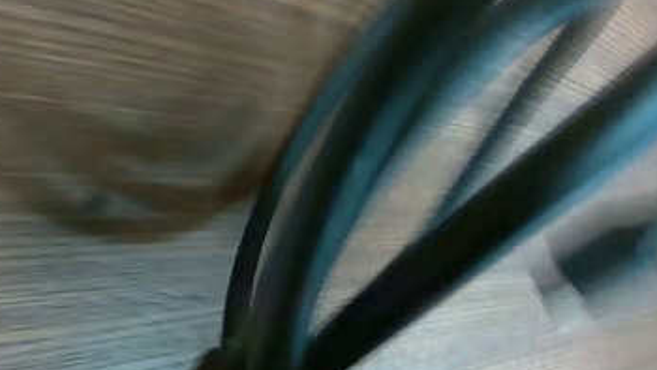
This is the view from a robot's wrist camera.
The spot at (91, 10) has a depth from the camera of 11.4 cm.
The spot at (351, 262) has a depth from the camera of 19.3 cm.
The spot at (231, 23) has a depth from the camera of 13.8 cm.
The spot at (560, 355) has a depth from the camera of 34.8 cm.
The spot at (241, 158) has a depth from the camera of 15.2 cm.
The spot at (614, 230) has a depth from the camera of 35.1 cm.
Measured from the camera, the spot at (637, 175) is 35.4 cm away.
